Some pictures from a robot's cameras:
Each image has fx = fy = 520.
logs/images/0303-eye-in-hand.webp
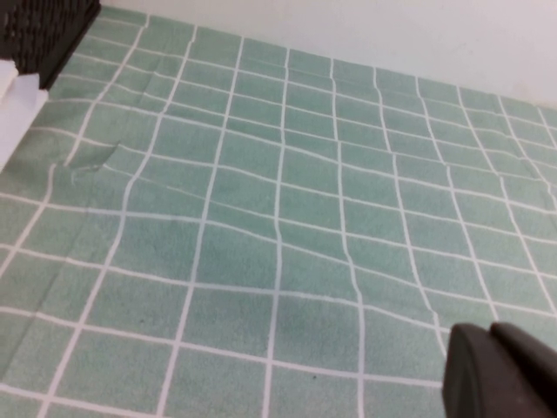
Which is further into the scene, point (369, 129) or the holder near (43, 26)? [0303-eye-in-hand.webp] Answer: point (369, 129)
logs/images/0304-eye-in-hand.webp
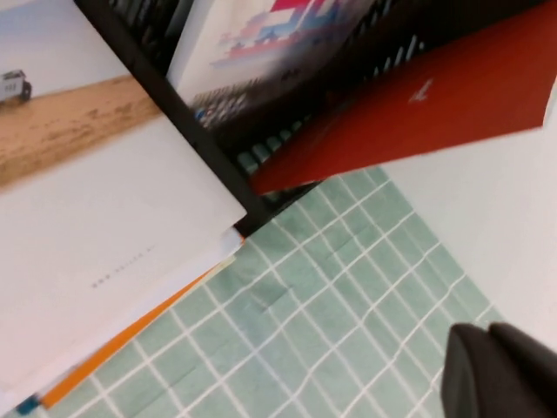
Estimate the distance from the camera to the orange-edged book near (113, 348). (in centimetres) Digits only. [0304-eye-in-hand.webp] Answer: 34.6
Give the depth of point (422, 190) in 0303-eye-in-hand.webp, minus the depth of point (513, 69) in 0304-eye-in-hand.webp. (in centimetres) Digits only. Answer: 6.5
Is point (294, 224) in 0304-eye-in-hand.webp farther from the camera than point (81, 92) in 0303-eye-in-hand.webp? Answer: Yes
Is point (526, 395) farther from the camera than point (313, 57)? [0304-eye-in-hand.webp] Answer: No
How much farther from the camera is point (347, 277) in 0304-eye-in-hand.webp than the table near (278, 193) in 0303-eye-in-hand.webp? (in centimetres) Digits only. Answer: 16.9
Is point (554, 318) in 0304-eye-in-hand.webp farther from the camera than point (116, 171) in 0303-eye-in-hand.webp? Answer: Yes
